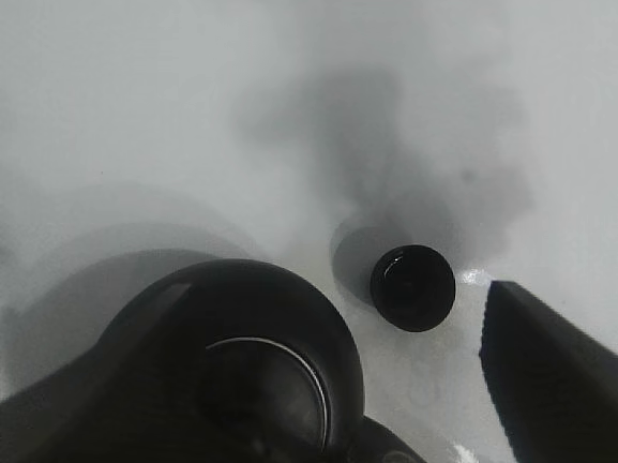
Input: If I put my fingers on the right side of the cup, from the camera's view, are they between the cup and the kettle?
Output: No
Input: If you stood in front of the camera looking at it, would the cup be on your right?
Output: No
